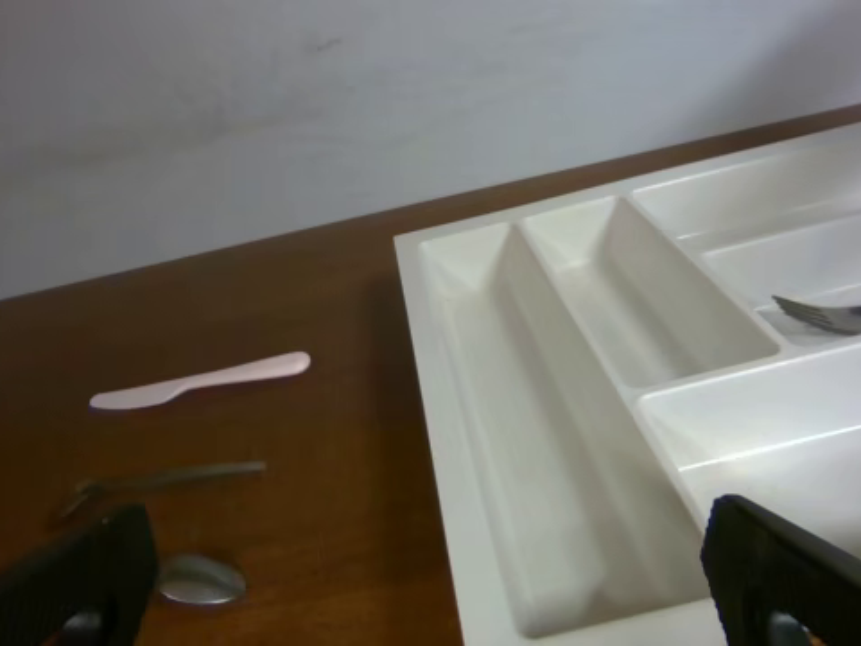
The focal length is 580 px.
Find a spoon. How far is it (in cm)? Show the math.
Location: (200, 582)
Edge pixels: (202, 557), (202, 603)
Size in pixels = 603 - 557 = 46 px
Physical size ≈ 2.2 cm
Depth = focal length × physical size / size in pixels = 580 × 2.2 / 46 = 27.7 cm
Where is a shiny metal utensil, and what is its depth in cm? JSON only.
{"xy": [833, 323], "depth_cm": 33.8}
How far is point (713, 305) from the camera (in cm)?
32.4
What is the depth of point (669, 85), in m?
0.57
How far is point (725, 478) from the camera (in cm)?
27.8
